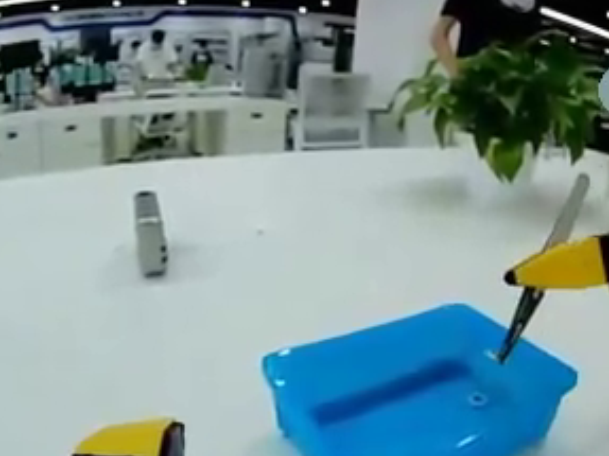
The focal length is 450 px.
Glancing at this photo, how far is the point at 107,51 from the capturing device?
4.474 metres

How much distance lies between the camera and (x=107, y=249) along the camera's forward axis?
1.806 feet

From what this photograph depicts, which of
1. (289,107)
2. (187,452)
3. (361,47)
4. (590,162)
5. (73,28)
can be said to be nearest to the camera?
(187,452)

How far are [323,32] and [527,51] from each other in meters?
4.874

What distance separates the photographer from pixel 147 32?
4819 millimetres

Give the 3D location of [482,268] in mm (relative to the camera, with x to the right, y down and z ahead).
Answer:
(214, 50, 509)

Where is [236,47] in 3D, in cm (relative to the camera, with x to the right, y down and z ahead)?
(-89.5, -212.5, 505.6)

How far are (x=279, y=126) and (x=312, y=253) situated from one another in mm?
2188

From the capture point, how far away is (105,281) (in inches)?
18.51

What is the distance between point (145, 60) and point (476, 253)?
486.1 cm

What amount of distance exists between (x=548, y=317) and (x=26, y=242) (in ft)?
2.213

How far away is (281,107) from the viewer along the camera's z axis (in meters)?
2.627

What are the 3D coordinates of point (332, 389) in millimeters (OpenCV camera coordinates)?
(15, 107, 286)

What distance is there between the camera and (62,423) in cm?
26.4

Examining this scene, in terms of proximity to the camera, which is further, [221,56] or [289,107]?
[221,56]

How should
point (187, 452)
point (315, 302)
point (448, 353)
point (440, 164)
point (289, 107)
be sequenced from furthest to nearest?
point (289, 107)
point (440, 164)
point (315, 302)
point (448, 353)
point (187, 452)

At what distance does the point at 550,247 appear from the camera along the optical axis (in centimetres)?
22.2

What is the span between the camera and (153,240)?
1.538 feet

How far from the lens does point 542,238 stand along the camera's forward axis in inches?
23.54

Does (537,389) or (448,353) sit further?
(448,353)

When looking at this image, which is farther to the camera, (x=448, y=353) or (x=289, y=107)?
(x=289, y=107)

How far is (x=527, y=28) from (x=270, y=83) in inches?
80.23

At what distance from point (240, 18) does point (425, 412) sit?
5484 millimetres
